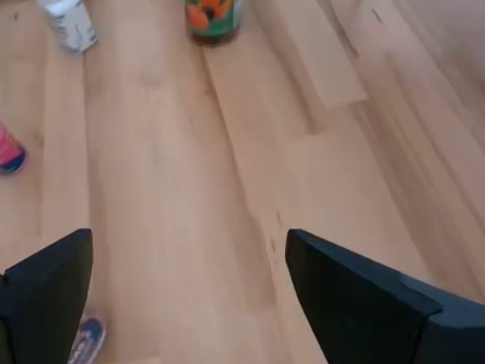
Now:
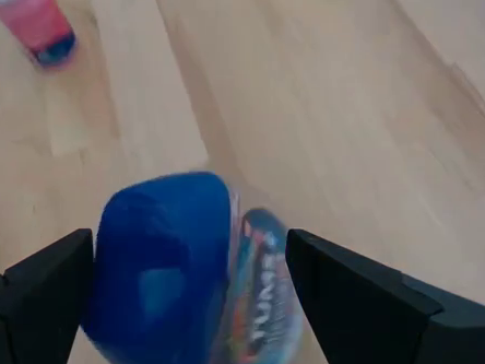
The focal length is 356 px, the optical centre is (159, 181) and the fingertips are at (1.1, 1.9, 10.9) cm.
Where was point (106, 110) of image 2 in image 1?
[35, 214]
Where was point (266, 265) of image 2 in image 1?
[78, 348]
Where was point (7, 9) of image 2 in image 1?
out of view
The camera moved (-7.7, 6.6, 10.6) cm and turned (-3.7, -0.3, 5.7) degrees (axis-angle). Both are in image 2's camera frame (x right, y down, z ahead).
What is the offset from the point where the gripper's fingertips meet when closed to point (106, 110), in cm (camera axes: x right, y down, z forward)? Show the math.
In image 1: (35, 214)
Lens distortion: small
Without the rotation = (35, 214) rotated by (3.7, 0.3, -5.7) degrees = (40, 203)
Disparity in y = 203 - 110 = 93 px
Pixels from centre = 203 - 181 = 22 px
Depth = (focal length * move down - pixels from centre * move ahead) / disparity = (356 * 6.6 - 22 * 10.6) / 93 = (2349.6 - 233.2) / 93 = 2116.4 / 93 = 22.8 cm
Right of the camera = (x - centre x) * depth / focal length = (106 - 159) * 22.8 / 356 = -3.4 cm
Down from the camera = (y - centre y) * depth / focal length = (110 - 181) * 22.8 / 356 = -4.5 cm
Offset = (right, down, depth) - fingertips = (-3.4, -4.5, 22.8) - (1.1, 1.9, 10.9) = (-4.5, -6.4, 11.9) cm
Between the fingers? no
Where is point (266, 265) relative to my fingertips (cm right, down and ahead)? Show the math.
In image 1: (78, 348)
Lens distortion: small
Without the rotation = (78, 348) rotated by (3.7, 0.3, -5.7) degrees = (98, 327)
Disparity in x = 98 - 266 = -168 px
Pixels from centre = 98 - 159 = -61 px
Depth = (focal length * move right - pixels from centre * move ahead) / disparity = (356 * (-7.7) - (-61) * 10.6) / (-168) = (-2741.2 - (-646.6)) / (-168) = -2094.6 / (-168) = 12.5 cm
Right of the camera = (x - centre x) * depth / focal length = (266 - 159) * 12.5 / 356 = 3.8 cm
Down from the camera = (y - centre y) * depth / focal length = (265 - 181) * 12.5 / 356 = 2.9 cm
Offset = (right, down, depth) - fingertips = (3.8, 2.9, 12.5) - (1.1, 1.9, 10.9) = (2.7, 1.0, 1.6) cm
Between the fingers? maybe
